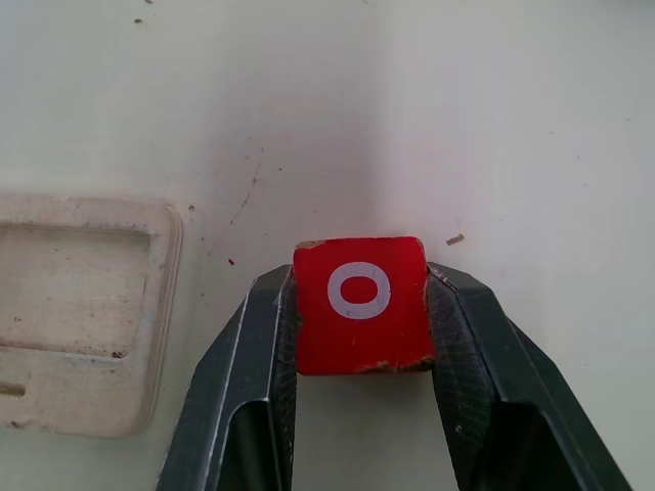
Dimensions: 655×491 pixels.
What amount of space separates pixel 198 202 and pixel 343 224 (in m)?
0.041

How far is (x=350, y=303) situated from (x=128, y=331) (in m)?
0.059

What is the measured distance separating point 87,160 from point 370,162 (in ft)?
0.267

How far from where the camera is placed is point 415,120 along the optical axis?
114 millimetres

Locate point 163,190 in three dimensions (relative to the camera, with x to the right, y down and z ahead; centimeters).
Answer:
(-4.5, -1.5, 11.3)

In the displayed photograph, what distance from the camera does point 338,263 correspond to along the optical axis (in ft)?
0.312

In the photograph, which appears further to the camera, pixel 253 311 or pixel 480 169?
pixel 480 169

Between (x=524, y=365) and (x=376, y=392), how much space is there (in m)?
0.046

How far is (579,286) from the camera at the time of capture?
103mm

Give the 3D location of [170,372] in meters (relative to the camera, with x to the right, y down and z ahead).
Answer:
(-0.038, 0.032, 0.099)

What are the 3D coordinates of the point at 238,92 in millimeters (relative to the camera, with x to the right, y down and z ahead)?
(-25, -45, 119)

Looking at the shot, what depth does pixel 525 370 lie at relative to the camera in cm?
6.2

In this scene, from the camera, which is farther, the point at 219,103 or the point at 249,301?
the point at 219,103

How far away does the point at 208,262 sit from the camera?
4.24 inches

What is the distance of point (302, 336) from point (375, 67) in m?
0.080

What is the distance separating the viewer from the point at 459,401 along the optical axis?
72 millimetres

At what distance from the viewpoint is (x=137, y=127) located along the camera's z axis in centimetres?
11.8

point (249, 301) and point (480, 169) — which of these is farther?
point (480, 169)

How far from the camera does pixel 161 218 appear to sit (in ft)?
0.340

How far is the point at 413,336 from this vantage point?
9.0 centimetres

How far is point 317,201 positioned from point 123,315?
6.0cm
